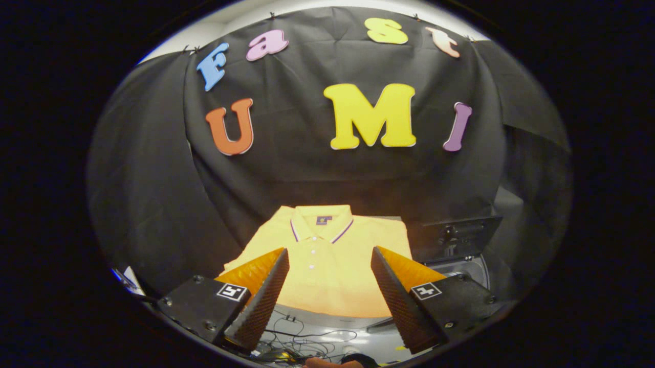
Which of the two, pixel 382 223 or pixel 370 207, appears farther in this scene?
pixel 370 207

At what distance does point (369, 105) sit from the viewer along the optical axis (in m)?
0.52

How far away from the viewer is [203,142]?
644mm

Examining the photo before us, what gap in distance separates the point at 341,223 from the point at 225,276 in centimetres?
30.7

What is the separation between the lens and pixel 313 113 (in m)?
0.57

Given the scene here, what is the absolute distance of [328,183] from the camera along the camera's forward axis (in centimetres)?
74.4

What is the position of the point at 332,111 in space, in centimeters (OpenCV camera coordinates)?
(0.0, -32.2, 55.5)

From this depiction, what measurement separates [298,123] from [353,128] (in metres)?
0.21

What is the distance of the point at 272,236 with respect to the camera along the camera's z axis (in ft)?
1.19

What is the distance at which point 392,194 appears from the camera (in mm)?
727

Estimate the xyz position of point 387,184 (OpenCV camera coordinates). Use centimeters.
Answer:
(24.3, -1.1, 70.3)

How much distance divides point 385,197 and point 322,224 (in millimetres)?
459

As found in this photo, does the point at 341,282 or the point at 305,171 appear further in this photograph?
the point at 305,171

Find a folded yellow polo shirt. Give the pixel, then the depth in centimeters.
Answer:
[327,260], 28.6 centimeters

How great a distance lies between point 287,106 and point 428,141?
0.58 meters

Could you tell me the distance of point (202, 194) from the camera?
74.6cm

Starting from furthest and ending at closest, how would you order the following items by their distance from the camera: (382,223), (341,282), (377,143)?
(377,143), (382,223), (341,282)

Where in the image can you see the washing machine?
(460, 255)

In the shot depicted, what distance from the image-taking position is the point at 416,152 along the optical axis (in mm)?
601
